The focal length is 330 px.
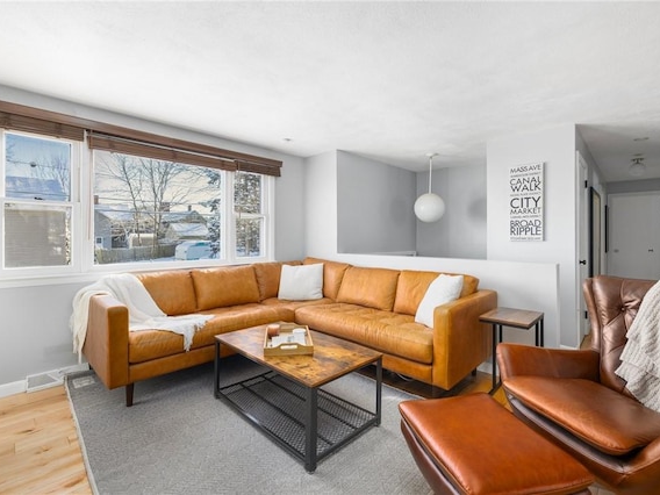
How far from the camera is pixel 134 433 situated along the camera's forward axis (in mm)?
1956

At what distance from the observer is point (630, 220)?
20.2ft

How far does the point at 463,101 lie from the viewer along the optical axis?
2686 mm

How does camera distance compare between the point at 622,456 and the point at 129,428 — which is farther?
the point at 129,428

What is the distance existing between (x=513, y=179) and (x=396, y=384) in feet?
8.04

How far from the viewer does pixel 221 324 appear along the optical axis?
2.69 metres

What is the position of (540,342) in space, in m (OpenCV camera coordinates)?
(1.66, 0.75, 2.63)

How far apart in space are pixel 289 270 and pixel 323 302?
0.57 meters

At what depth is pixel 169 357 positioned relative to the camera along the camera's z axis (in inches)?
94.2

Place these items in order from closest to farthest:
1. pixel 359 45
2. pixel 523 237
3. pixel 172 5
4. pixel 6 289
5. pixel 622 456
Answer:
pixel 622 456
pixel 172 5
pixel 359 45
pixel 6 289
pixel 523 237

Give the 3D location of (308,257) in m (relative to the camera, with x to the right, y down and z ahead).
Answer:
(-0.29, 0.14, 4.59)

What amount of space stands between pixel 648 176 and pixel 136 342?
7.87m

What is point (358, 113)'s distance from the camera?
117 inches

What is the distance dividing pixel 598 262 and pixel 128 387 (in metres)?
6.31

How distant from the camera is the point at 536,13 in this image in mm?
1616

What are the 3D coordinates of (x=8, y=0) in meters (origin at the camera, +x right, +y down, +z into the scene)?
(-1.52, -1.17, 1.59)

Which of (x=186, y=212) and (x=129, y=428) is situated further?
(x=186, y=212)

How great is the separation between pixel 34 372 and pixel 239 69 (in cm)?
277

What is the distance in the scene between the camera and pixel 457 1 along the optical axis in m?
1.54

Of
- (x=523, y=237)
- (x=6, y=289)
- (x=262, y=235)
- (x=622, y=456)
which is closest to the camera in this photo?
(x=622, y=456)

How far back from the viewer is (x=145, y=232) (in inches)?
131

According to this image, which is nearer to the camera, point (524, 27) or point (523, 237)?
point (524, 27)

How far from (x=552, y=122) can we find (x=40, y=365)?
15.9ft
